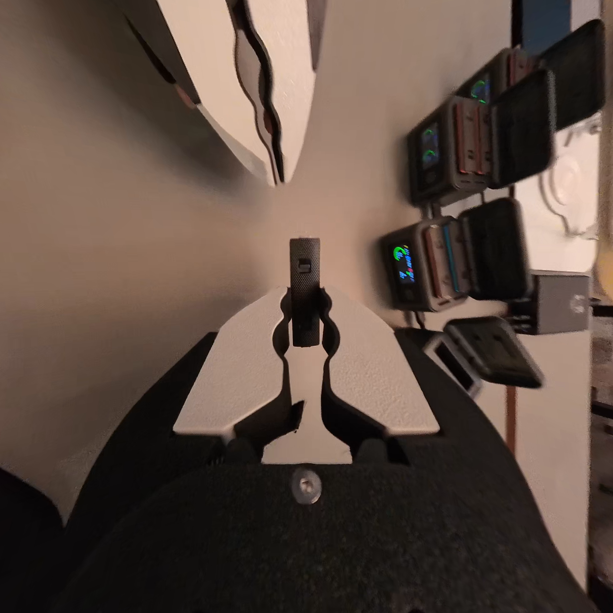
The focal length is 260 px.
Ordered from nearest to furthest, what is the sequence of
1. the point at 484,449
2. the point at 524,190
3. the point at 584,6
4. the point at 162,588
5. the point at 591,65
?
the point at 162,588
the point at 484,449
the point at 591,65
the point at 524,190
the point at 584,6

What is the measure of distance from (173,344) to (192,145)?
0.15 metres

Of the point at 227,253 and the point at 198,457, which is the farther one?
the point at 227,253

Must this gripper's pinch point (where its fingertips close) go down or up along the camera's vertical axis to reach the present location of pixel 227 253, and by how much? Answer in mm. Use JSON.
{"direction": "up", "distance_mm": 33}

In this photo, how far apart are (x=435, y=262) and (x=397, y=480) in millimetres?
184

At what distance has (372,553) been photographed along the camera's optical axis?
0.136 ft

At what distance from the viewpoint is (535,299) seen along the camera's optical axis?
0.956 ft

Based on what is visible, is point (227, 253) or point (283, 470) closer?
point (283, 470)

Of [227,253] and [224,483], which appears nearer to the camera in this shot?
[224,483]

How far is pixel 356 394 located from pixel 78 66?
0.858 feet

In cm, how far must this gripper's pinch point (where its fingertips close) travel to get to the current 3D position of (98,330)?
14.7

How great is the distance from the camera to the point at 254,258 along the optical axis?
20.9 cm

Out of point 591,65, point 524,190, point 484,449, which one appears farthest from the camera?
point 524,190

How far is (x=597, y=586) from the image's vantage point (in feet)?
4.21

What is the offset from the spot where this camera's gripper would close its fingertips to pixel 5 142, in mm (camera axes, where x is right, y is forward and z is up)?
(-183, 13, 92)

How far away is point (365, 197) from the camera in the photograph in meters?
0.24

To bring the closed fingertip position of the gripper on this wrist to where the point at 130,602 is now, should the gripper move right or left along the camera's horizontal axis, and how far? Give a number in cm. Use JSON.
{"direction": "left", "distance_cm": 2.5}

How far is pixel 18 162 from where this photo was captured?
0.522 ft

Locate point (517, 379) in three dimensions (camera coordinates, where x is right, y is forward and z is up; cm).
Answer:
(17.3, 21.1, -6.0)

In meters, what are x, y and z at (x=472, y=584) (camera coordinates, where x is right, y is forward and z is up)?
(0.025, 0.039, -0.042)

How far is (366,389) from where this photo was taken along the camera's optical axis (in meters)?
0.07

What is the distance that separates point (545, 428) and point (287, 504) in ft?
1.48

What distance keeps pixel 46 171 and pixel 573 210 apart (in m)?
0.54

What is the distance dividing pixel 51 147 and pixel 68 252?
66mm

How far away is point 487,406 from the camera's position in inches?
11.91

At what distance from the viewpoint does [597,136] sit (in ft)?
1.15

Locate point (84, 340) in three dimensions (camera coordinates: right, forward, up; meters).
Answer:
(-0.149, 0.172, -0.023)
